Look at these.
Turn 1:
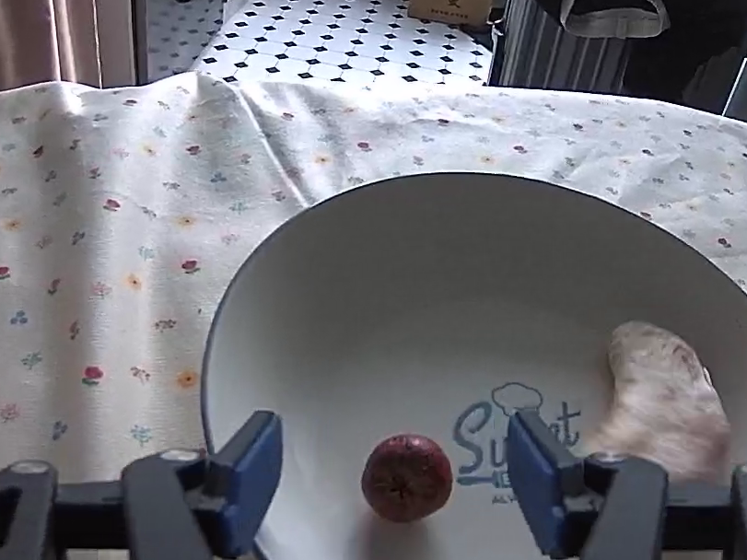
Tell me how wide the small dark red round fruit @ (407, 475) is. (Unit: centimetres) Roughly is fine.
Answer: about 3 centimetres
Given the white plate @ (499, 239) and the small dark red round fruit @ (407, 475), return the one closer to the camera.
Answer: the small dark red round fruit
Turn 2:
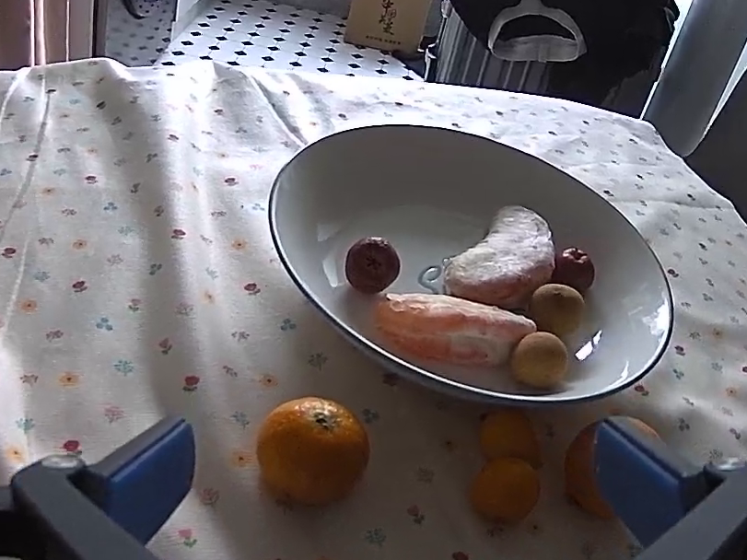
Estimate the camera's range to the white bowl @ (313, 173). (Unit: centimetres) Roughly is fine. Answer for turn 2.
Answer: about 35 centimetres
